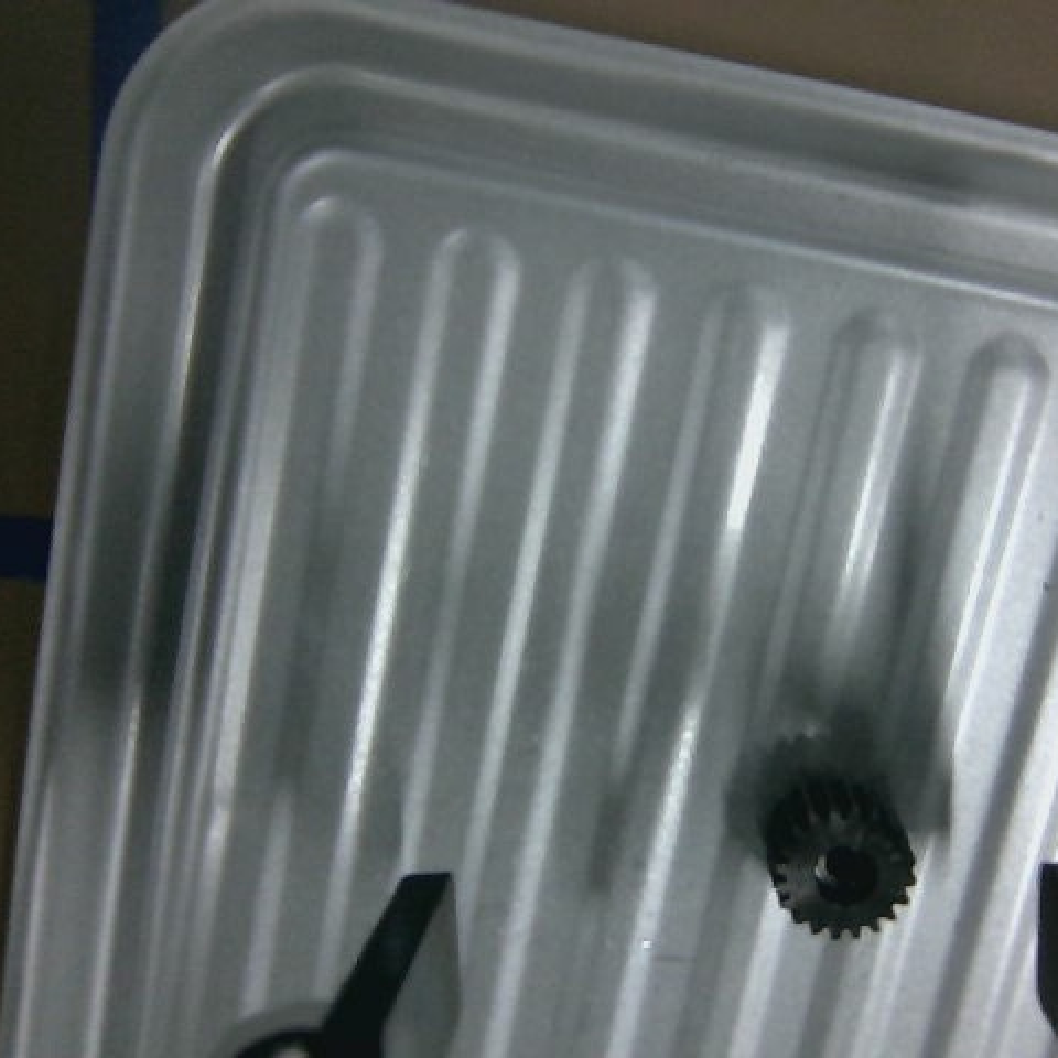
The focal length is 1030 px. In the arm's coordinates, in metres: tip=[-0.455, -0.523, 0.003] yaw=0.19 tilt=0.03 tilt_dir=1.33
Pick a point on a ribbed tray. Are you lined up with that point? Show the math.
Ribbed tray: at (157, 441)
Where the gripper would land: (739, 887)
Error right in the image ≈ -0.085 m
Error up in the image ≈ 0.072 m
Image right, in the arm's axes = (cos(yaw), sin(yaw)) = (cos(0.19), sin(0.19)) = (0.982, 0.189)
Image up, in the arm's axes = (-sin(yaw), cos(yaw)) = (-0.189, 0.982)
Move = error right × image right + error up × image up = -0.085 × (0.982, 0.189) + 0.072 × (-0.189, 0.982) = (-0.097, 0.055) m
Target = tip + move = (-0.455, -0.523) + (-0.097, 0.055) = (-0.552, -0.468) m
Length of the move = √((-0.097)² + 0.055²) = 0.112 m
Lined up (within 0.02 m)? 0.112 ≥ 0.02, so no
